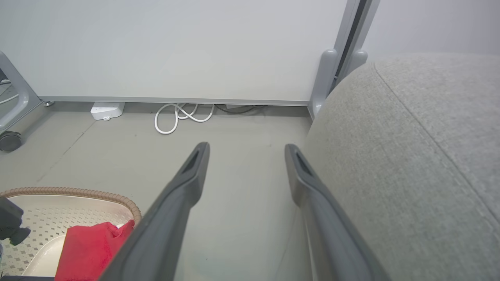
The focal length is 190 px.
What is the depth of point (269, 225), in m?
0.415
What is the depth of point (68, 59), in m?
0.529
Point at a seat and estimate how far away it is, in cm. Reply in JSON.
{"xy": [409, 155], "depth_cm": 13.6}
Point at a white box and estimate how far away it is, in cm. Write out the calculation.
Pixel: (106, 109)
Edges: (90, 111), (122, 111)
Size in pixels = 122 − 90 = 32 px
Actual size ≈ 10.4 cm
Depth = focal length × actual size ÷ size in pixels = 190 × 10.4 ÷ 32 = 61.8 cm
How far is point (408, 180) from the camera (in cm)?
12.9
